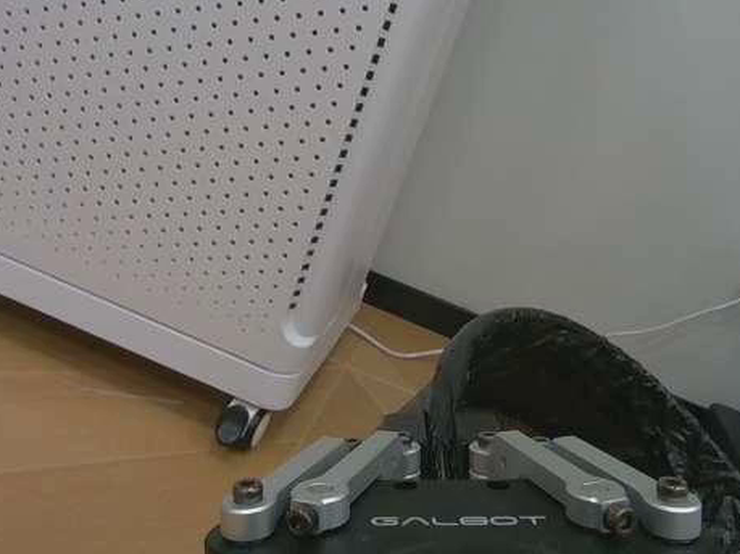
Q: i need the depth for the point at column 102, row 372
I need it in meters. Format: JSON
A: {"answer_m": 0.682}
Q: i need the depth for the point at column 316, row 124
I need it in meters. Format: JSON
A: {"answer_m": 0.534}
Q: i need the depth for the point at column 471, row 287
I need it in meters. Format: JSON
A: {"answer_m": 1.050}
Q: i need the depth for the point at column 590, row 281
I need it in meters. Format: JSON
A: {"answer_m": 1.000}
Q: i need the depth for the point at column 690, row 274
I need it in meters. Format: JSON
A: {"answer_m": 0.961}
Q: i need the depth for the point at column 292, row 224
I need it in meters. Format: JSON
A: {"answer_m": 0.564}
